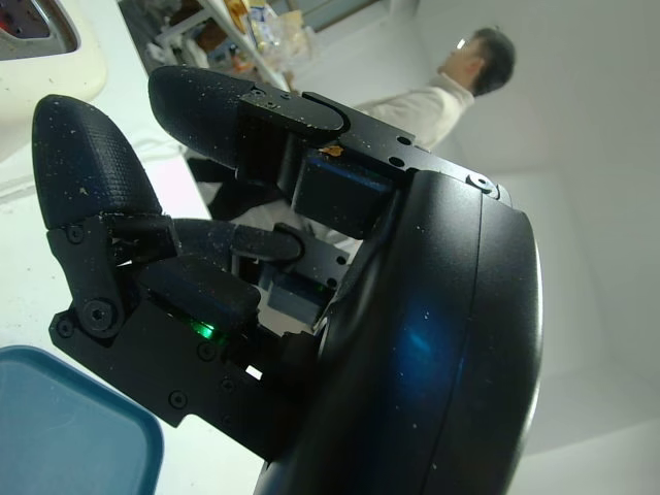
Of pixel (141, 96) and pixel (422, 127), the one in front from the camera's view is pixel (141, 96).
Ranking pixel (325, 87) and pixel (114, 397) by depth, the farther comes out as pixel (325, 87).
From pixel (141, 96) to pixel (325, 87) it is 3379 mm.
Measured from the camera, pixel (483, 40) is 1073 mm away.
Going straight from pixel (483, 40) to pixel (114, 397) covers 1384 mm.
